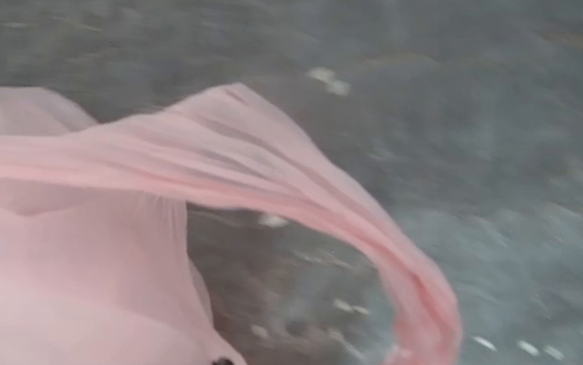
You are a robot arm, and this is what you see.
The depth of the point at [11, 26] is 153 millimetres.
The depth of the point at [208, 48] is 161 millimetres.
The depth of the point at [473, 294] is 176 millimetres.
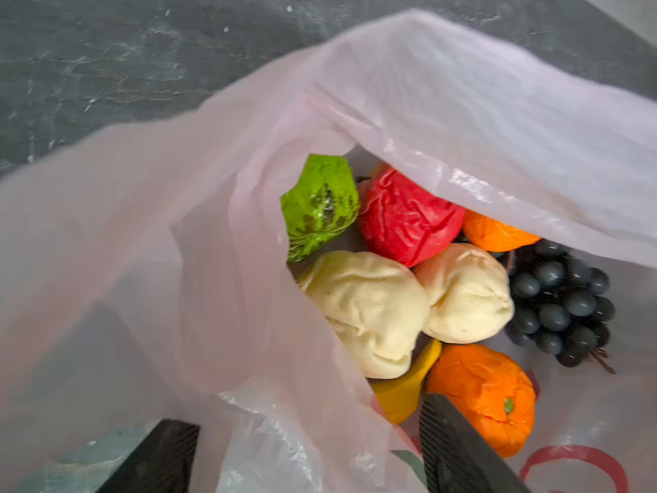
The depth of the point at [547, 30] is 417 millimetres.
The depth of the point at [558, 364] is 280 millimetres.
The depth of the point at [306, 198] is 178 millimetres.
